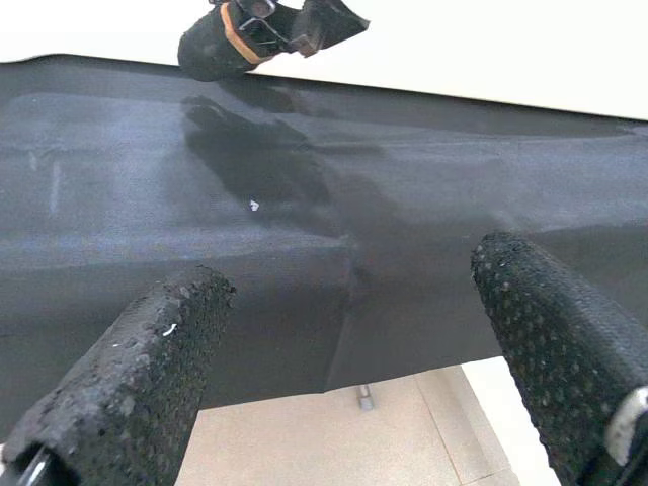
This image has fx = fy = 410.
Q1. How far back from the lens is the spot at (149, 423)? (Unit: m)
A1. 0.062 m, roughly.

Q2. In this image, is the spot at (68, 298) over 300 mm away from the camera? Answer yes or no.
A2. No.

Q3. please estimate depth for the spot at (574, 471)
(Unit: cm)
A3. It's about 6.5 cm away.

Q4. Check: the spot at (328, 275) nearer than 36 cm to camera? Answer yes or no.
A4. Yes.

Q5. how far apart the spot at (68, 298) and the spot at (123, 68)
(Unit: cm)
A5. My estimate is 16.5 cm.

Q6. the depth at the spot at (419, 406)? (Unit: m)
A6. I'd estimate 0.842 m.

